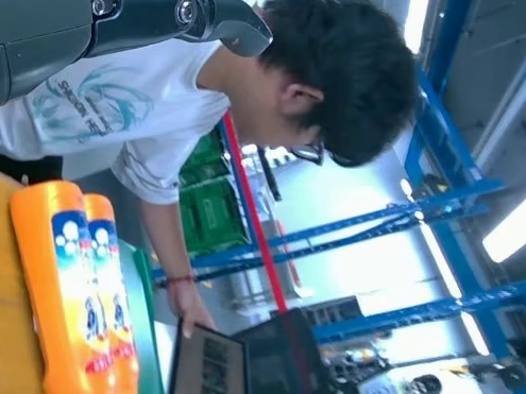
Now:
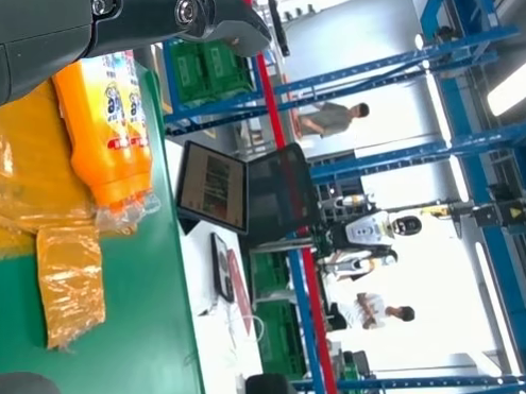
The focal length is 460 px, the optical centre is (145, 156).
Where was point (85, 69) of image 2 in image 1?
[63, 278]
